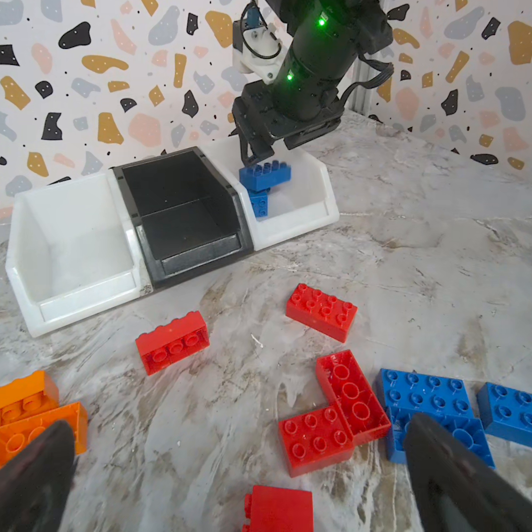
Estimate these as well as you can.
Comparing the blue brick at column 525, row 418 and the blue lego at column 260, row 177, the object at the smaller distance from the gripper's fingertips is the blue brick.
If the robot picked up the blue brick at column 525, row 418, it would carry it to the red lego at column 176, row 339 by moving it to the left in the frame.
